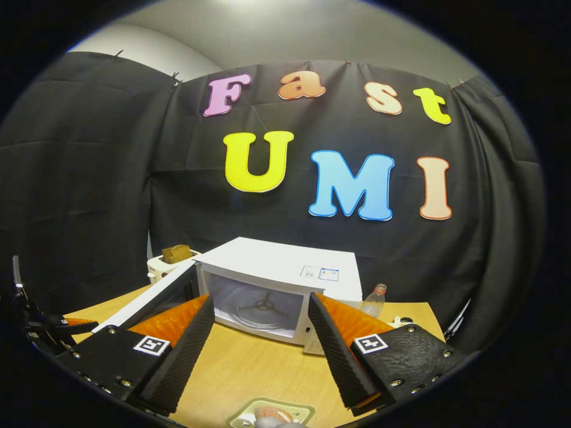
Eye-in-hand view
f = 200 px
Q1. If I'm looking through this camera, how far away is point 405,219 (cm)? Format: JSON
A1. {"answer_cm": 65.6}

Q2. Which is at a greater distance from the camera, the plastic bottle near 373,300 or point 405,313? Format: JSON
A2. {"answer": "point 405,313"}

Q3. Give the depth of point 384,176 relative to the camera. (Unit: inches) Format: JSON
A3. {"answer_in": 26.6}

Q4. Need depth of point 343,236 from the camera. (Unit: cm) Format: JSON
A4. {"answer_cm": 72.8}

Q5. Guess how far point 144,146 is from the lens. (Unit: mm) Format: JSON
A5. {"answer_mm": 807}

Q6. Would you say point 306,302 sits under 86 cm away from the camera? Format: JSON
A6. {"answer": true}

